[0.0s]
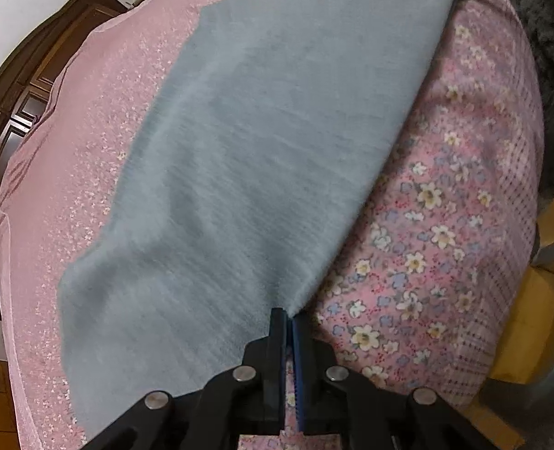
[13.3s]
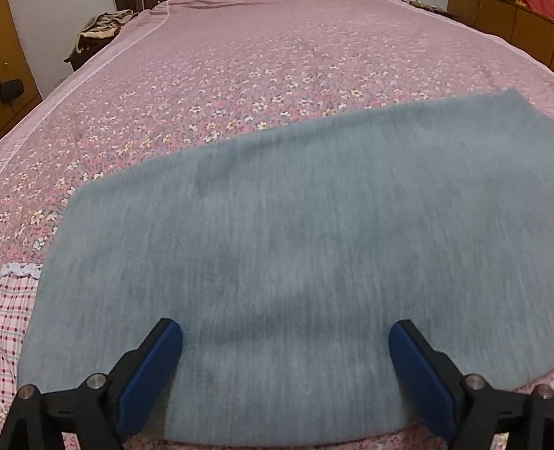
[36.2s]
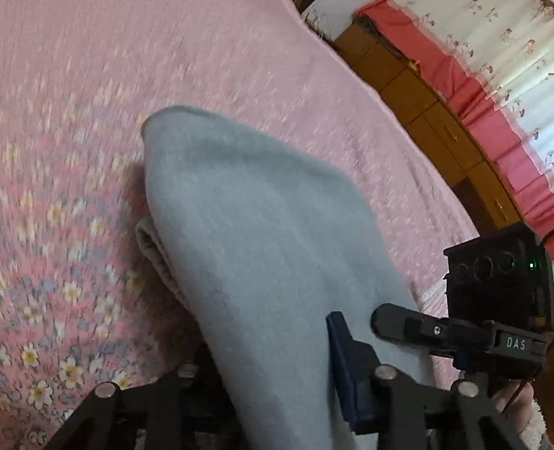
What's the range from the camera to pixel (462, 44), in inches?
58.3 inches.
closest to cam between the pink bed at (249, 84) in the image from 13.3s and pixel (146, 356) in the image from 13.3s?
Pixel (146, 356) in the image from 13.3s.
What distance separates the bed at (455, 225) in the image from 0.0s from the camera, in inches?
3.6 inches.
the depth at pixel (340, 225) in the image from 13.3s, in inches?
5.0 inches.
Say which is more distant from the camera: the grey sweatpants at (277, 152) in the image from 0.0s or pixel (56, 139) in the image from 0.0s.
Pixel (56, 139) in the image from 0.0s.
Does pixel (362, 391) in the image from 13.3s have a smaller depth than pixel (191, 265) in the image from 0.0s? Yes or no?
Yes.
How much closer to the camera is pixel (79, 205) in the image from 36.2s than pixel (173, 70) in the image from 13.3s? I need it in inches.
7.7 inches.
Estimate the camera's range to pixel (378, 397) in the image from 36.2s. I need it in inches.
2.7 inches.
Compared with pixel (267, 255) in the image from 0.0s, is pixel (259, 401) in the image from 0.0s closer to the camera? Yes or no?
Yes.
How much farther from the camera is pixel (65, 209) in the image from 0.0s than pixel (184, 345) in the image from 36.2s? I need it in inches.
6.5 inches.
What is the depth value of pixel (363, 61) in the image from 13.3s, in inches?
10.5 inches.
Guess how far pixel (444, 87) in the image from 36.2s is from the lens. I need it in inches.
63.3 inches.
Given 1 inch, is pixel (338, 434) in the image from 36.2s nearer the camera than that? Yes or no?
No.
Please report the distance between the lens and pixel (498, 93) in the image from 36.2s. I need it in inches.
53.2 inches.
